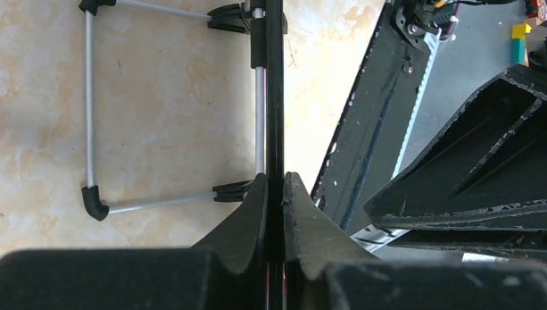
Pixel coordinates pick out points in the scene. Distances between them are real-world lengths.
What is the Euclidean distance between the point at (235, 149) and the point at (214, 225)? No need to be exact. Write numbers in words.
Seven centimetres
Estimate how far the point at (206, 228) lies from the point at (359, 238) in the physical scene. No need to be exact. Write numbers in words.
Nineteen centimetres
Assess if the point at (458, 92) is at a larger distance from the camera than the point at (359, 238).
Yes
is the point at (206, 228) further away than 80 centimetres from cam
No
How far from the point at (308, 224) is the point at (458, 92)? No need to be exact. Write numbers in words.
Sixty centimetres
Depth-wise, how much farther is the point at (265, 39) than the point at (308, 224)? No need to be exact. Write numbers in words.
Three centimetres
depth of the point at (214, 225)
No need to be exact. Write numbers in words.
Thirty-four centimetres
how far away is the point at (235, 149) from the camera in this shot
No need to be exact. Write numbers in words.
Thirty-four centimetres
